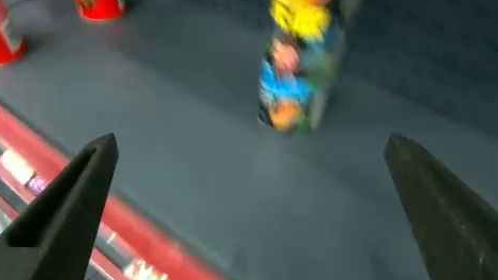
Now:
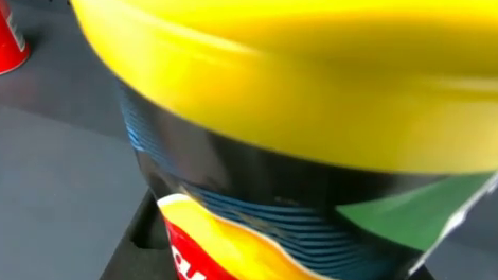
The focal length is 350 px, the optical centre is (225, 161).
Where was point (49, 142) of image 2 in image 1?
[120, 70]
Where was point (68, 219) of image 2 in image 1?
[115, 117]
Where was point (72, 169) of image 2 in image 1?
[128, 89]
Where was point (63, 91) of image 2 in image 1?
[139, 40]
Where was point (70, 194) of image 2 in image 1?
[122, 103]
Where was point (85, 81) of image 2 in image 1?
[156, 36]
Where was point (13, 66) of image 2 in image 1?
[113, 17]
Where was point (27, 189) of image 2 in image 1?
[97, 94]
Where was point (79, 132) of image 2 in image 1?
[141, 68]
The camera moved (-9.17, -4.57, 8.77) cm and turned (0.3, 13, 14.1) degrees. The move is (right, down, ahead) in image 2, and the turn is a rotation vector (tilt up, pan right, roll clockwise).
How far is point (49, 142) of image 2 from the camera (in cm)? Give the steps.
Match in image 1: (120, 70)
Lens distortion: small
Corrected for the turn = (120, 70) rotated by (-0.3, -13, -14.1) degrees = (4, 104)
Disparity in x = 4 - 49 = -45 px
Pixels from centre = 4 - 225 = -221 px
Depth = (focal length * move right - pixels from centre * move ahead) / disparity = (350 * (-9.17) - (-221) * 8.77) / (-45) = (-3209.5 - (-1938.17)) / (-45) = -1271.33 / (-45) = 28.3 cm
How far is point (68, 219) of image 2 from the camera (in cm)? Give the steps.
Match in image 1: (115, 117)
Lens distortion: small
Corrected for the turn = (115, 117) rotated by (-0.3, -13, -14.1) degrees = (12, 156)
Disparity in y = 156 - 219 = -63 px
Pixels from centre = 156 - 161 = -5 px
Depth = (focal length * move down - pixels from centre * move ahead) / disparity = (350 * (-4.57) - (-5) * 8.77) / (-63) = (-1599.5 - (-43.85)) / (-63) = -1555.65 / (-63) = 24.7 cm
